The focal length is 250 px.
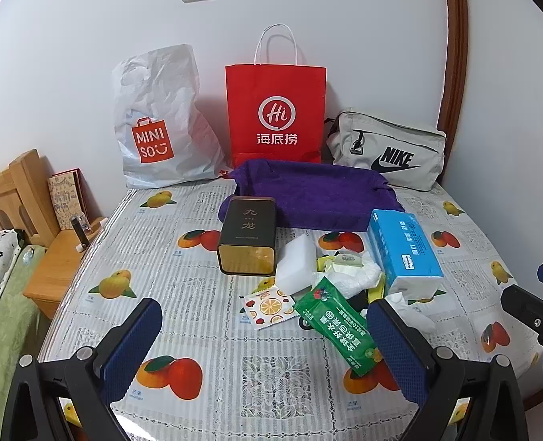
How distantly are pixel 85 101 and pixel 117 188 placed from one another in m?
0.33

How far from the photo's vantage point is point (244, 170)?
0.56m

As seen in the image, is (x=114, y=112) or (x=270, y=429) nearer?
(x=270, y=429)

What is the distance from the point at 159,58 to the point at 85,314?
1.520 feet

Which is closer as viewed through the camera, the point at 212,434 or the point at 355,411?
the point at 212,434

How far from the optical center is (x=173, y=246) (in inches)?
15.85

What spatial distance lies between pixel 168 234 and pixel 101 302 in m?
0.18

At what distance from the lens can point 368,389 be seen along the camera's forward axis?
0.22 m

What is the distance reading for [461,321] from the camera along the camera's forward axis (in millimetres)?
273

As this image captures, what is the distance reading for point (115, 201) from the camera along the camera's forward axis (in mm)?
744

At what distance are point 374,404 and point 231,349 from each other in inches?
7.27

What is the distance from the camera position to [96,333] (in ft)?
0.82

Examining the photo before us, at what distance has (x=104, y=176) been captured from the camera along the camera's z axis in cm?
68.6

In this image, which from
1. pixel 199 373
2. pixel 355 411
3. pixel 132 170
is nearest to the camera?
pixel 355 411

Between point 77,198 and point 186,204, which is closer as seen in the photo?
point 186,204

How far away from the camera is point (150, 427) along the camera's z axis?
170mm

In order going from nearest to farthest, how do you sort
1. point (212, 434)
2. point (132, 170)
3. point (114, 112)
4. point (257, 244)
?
point (212, 434) < point (257, 244) < point (114, 112) < point (132, 170)

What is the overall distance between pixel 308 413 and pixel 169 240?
35.2cm

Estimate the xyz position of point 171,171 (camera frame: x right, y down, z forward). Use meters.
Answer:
(-0.224, -0.111, 0.514)

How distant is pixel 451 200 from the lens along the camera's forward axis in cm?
57.1

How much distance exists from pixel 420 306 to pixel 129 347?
1.228 ft

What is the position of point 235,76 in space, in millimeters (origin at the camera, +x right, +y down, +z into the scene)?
(-78, -325, 478)

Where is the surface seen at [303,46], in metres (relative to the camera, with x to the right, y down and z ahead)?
(0.090, -0.474, 0.541)
